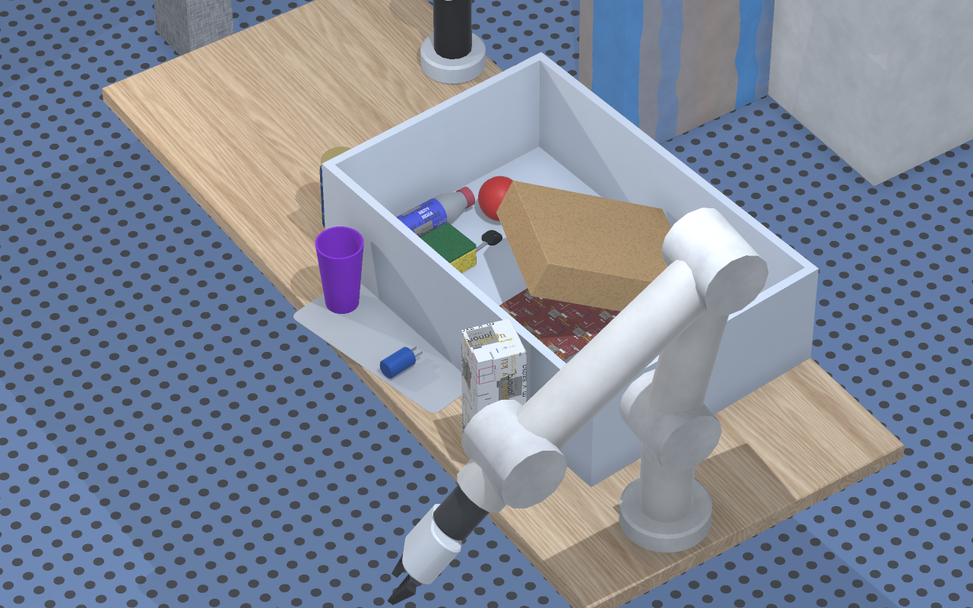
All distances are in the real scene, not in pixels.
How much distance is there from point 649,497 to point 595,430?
0.119m

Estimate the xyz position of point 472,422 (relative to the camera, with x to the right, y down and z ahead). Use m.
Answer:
(-0.017, 0.148, 4.121)

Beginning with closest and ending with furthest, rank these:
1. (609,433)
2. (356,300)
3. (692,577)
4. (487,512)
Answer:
(487,512) → (609,433) → (356,300) → (692,577)

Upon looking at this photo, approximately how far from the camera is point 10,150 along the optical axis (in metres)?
6.298

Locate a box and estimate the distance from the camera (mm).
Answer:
[583,245], 4593 mm

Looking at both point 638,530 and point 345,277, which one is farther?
point 345,277

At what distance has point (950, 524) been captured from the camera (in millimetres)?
5590

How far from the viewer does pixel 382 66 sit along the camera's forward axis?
5.119 metres

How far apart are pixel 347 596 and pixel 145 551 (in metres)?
0.356

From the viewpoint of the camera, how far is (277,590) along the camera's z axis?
5.486 m

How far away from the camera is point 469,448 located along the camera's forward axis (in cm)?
412.6

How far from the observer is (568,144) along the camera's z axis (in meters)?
4.902

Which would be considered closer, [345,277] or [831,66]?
[345,277]

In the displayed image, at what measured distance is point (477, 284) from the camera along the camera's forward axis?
4.756 m

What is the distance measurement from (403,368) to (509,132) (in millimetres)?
477

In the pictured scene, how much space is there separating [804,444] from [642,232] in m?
0.396

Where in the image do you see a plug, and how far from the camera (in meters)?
(399, 362), 4.609 meters

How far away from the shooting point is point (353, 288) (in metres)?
4.686

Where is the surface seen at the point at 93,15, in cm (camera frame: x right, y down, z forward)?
(-78.2, -57.3, 659.7)
